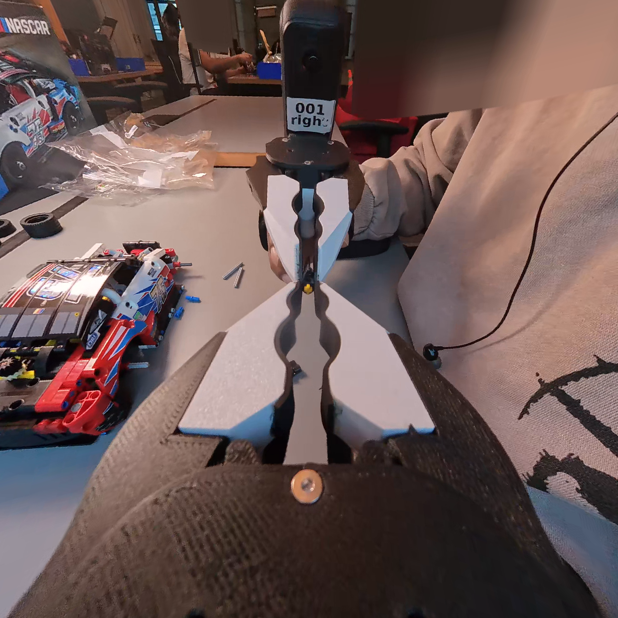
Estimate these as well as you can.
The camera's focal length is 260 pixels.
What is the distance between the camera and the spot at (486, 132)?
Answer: Maybe 0.230 m.
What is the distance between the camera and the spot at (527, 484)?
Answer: Maybe 0.146 m.
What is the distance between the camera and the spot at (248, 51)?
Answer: Maybe 3.827 m.
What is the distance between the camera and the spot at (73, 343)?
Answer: Maybe 0.202 m.
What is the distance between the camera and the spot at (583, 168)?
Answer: Maybe 0.146 m.
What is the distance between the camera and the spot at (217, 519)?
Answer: Maybe 0.046 m.
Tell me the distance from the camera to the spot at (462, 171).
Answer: That's 0.249 m.
